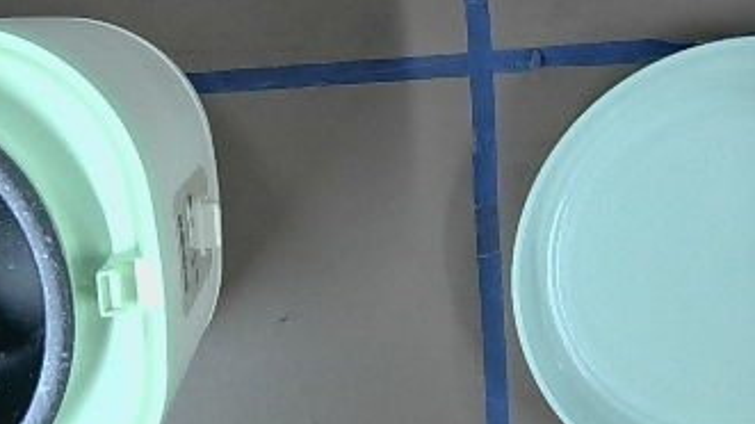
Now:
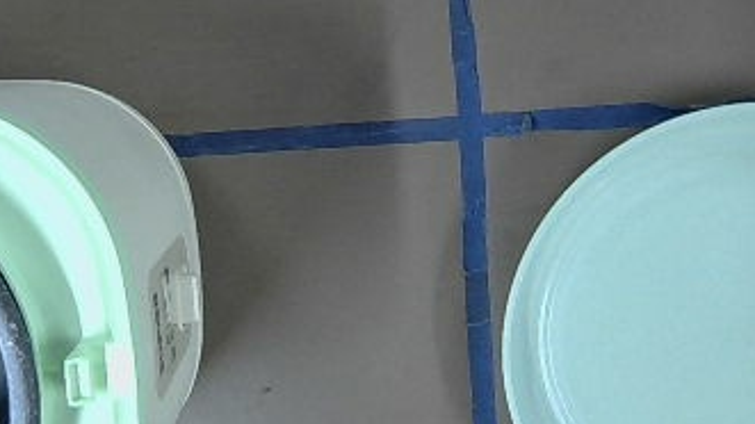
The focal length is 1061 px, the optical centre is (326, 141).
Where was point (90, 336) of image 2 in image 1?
[120, 251]
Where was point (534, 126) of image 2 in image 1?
[543, 62]
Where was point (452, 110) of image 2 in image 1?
[463, 47]
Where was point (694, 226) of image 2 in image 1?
[698, 159]
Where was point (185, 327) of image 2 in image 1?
[207, 251]
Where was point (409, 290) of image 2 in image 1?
[421, 223]
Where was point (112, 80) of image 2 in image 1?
[132, 20]
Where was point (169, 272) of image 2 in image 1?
[192, 198]
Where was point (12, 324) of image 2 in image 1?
[47, 238]
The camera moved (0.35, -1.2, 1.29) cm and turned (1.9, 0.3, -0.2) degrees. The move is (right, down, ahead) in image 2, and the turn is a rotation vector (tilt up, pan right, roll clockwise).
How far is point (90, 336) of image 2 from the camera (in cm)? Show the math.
Match in image 1: (120, 251)
Lens distortion: small
With the camera's turn undone = (120, 251) rotated by (-1.9, -0.3, 0.2) degrees = (113, 286)
Shift in y = 286 - 336 = -50 px
Pixels from centre = 286 - 141 = 145 px
Depth = (focal length × move down - pixels from centre × move ahead) / shift = (1061 × (-1.2) - 145 × 1.29) / (-50) = (-1273.2 - 187.05) / (-50) = -1460.25 / (-50) = 29.2 cm
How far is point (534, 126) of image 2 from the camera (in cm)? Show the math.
Match in image 1: (543, 62)
Lens distortion: small
With the camera's turn undone = (543, 62) rotated by (-1.9, -0.3, 0.2) degrees = (537, 98)
Shift in y = 98 - 126 = -28 px
Pixels from centre = 98 - 141 = -43 px
Depth = (focal length × move down - pixels from centre × move ahead) / shift = (1061 × (-1.2) - (-43) × 1.29) / (-28) = (-1273.2 - (-55.47)) / (-28) = -1217.73 / (-28) = 43.5 cm
